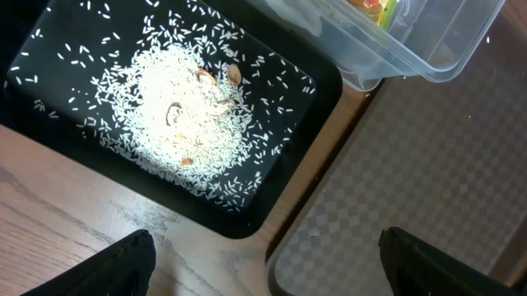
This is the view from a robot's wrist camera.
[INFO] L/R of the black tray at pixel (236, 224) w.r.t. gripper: Left
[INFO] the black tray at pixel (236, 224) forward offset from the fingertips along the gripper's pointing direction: 13.6 centimeters
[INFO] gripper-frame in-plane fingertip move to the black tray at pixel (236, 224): 2.8 centimeters left, 11.4 centimeters down
